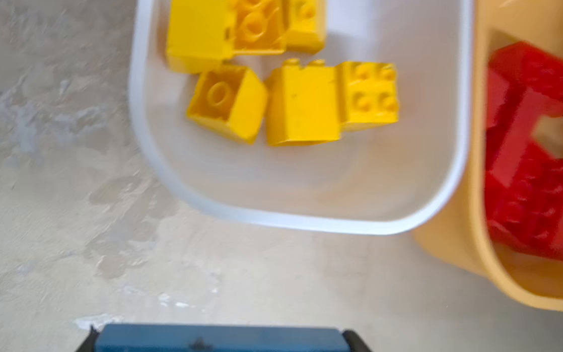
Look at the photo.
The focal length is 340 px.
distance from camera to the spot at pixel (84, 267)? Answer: 16.8 centimetres or so.
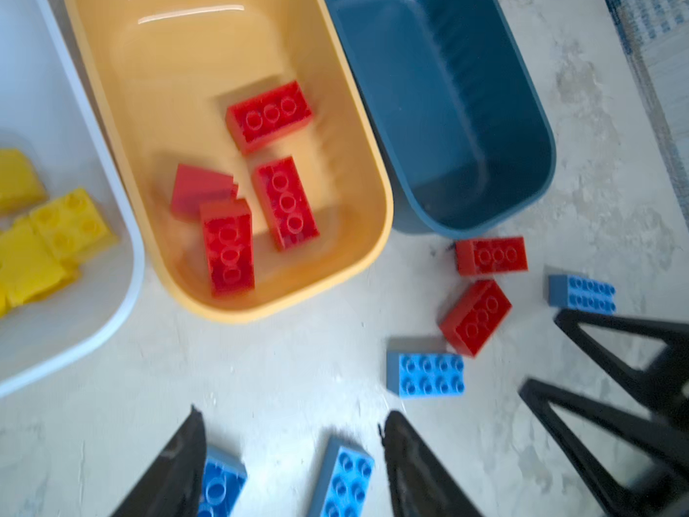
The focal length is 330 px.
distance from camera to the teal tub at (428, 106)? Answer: 32.9 centimetres or so.
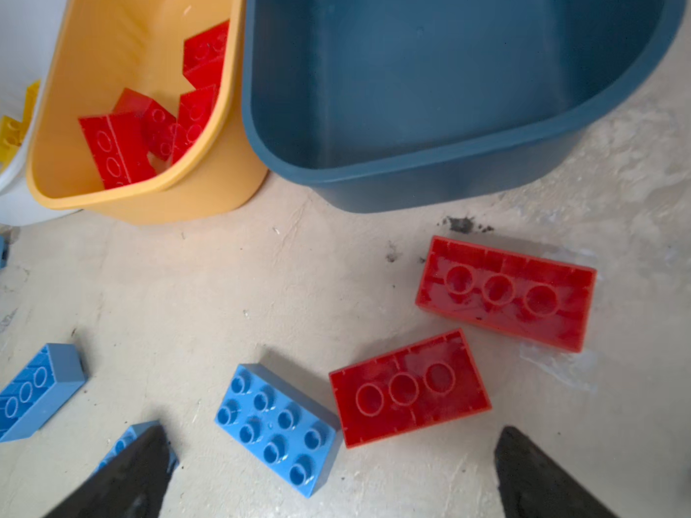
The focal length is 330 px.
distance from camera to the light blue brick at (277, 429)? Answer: 16.6 centimetres or so.
